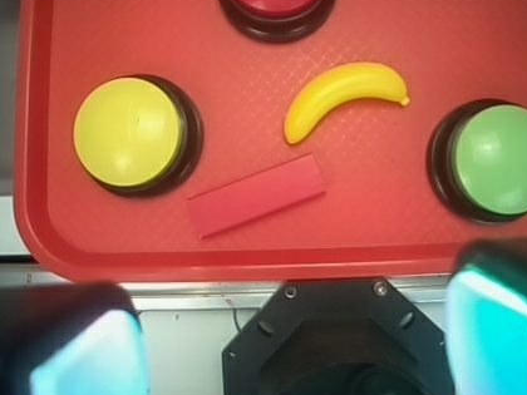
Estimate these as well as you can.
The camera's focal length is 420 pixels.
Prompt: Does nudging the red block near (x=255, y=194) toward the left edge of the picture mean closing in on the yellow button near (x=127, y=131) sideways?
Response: Yes

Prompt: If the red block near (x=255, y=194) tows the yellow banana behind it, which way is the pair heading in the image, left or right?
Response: Left

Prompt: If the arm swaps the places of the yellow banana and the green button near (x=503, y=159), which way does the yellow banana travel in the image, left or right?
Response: Right

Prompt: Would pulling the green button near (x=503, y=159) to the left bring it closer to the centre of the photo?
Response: Yes

